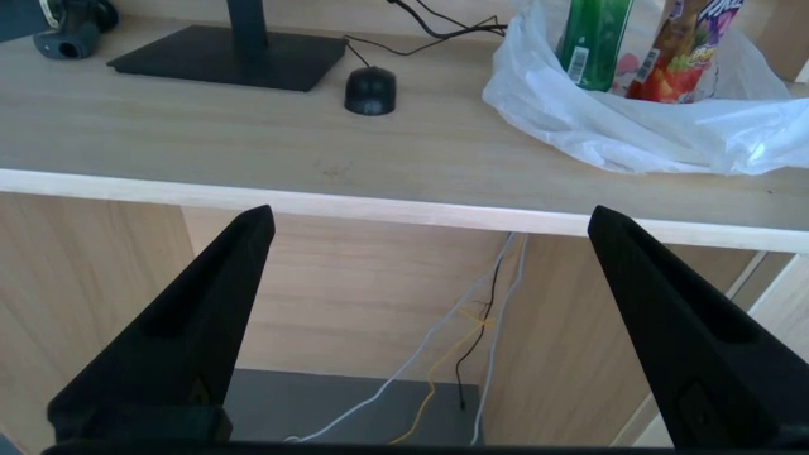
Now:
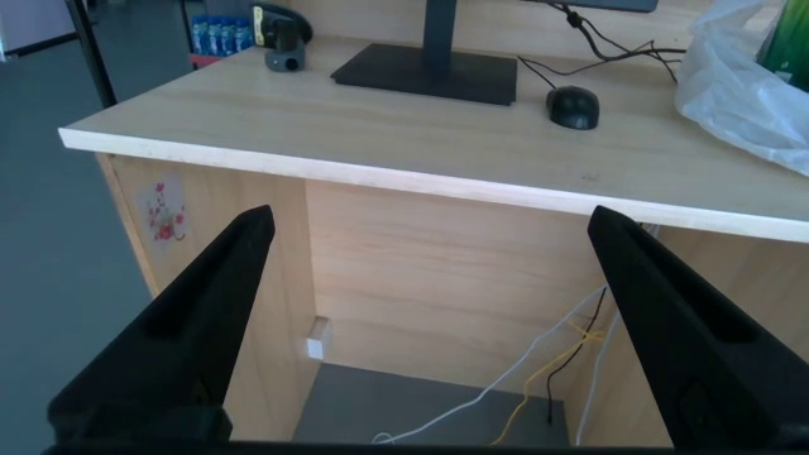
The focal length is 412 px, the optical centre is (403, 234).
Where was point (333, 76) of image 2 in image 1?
[111, 63]
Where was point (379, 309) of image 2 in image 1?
[277, 306]
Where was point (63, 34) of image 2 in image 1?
out of view
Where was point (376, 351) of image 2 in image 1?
[283, 350]
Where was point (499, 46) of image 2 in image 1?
[349, 26]
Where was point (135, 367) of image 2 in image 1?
on the gripper
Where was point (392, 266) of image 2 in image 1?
[281, 262]
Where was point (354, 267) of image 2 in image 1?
hidden
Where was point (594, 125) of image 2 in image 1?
[390, 110]
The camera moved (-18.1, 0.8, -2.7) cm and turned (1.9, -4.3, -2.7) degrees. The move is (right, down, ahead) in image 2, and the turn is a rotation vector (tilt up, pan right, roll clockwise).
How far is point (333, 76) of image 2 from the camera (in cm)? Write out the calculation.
In image 1: (111, 63)
Lens distortion: small
With the camera's turn undone = (111, 63) rotated by (-1.9, 4.3, 2.7) degrees = (166, 74)
Disparity in x = 166 − 333 = -167 px
Pixels from centre = 166 − 403 = -237 px
Depth = (focal length × move right − pixels from centre × move ahead) / disparity = (412 × (-18.1) − (-237) × (-2.7)) / (-167) = (-7457.2 − 639.9) / (-167) = -8097.1 / (-167) = 48.5 cm
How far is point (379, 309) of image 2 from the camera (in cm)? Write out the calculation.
In image 1: (277, 306)
Lens distortion: small
With the camera's turn undone = (277, 306) rotated by (-1.9, 4.3, 2.7) degrees = (306, 313)
Disparity in x = 306 − 379 = -73 px
Pixels from centre = 306 − 403 = -97 px
Depth = (focal length × move right − pixels from centre × move ahead) / disparity = (412 × (-18.1) − (-97) × (-2.7)) / (-73) = (-7457.2 − 261.9) / (-73) = -7719.1 / (-73) = 105.7 cm
